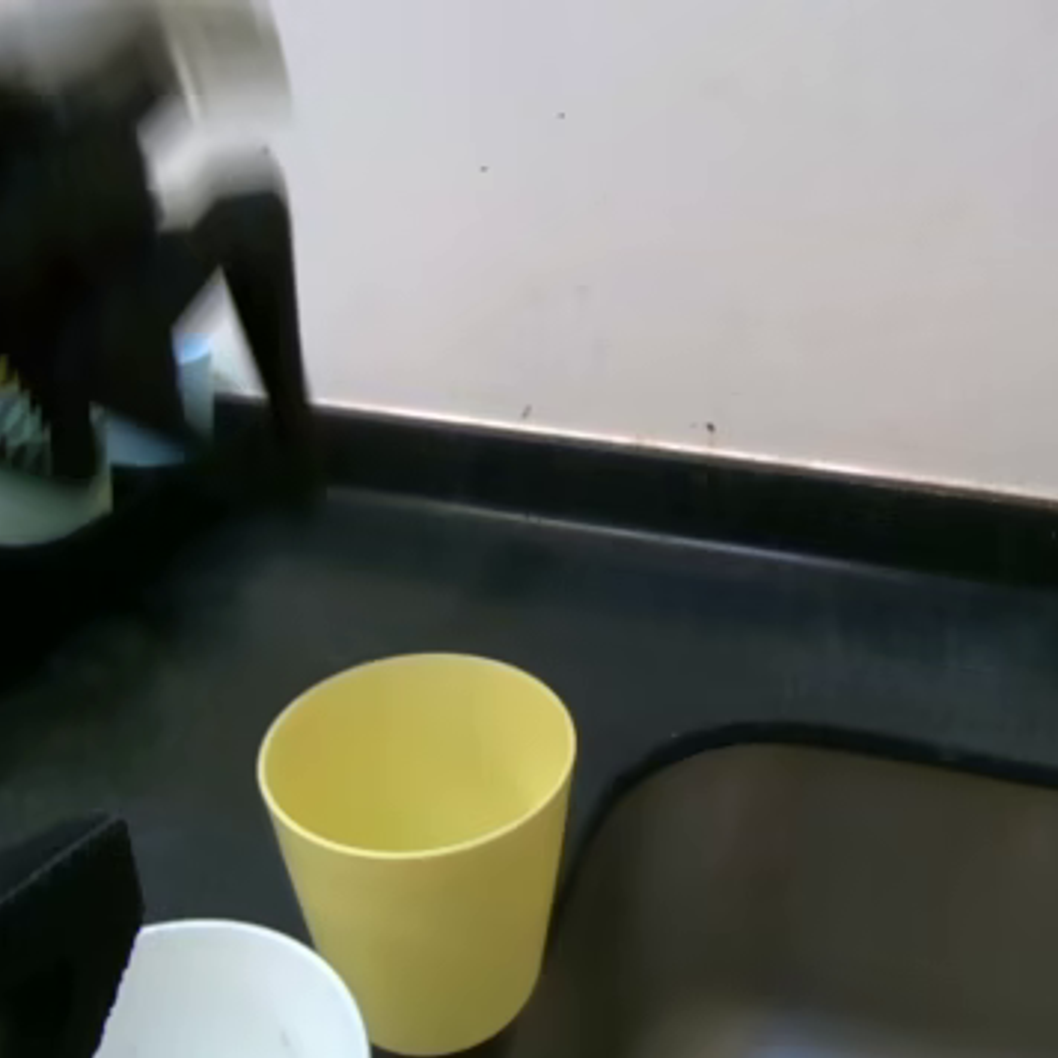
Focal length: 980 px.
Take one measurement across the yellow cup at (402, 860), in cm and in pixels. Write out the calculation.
Real size ≈ 6.6 cm
Edge pixels: (299, 895), (564, 806)
Apparent size = √((564 - 299)² + (895 - 806)²) = 280 px
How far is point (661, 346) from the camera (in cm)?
48.8
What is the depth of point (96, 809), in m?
0.332
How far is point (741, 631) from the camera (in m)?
0.436
